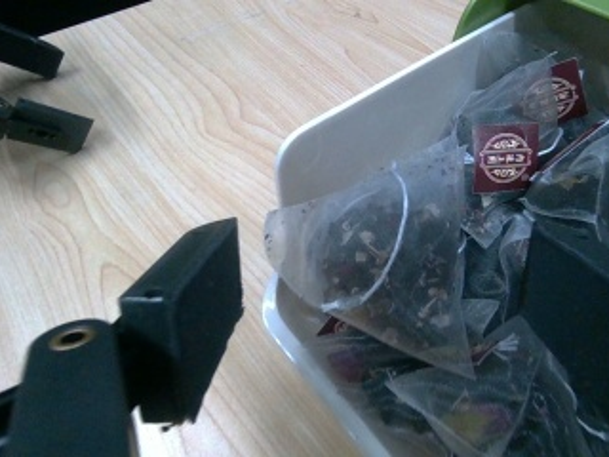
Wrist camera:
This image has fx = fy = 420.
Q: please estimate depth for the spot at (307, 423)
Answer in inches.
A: 6.6in
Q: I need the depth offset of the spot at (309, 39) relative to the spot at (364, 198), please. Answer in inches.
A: 9.7in
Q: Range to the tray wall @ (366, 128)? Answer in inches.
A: 4.7in
